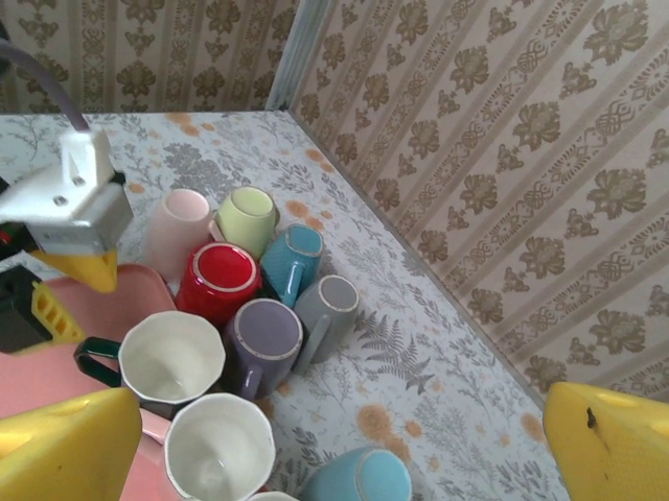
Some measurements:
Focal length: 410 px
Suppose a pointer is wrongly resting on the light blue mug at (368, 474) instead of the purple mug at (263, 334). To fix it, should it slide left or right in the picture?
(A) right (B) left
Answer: B
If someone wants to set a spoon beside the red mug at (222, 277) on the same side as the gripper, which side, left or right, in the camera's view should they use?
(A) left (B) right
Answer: B
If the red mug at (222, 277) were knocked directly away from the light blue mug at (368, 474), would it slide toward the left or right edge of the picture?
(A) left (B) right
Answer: A
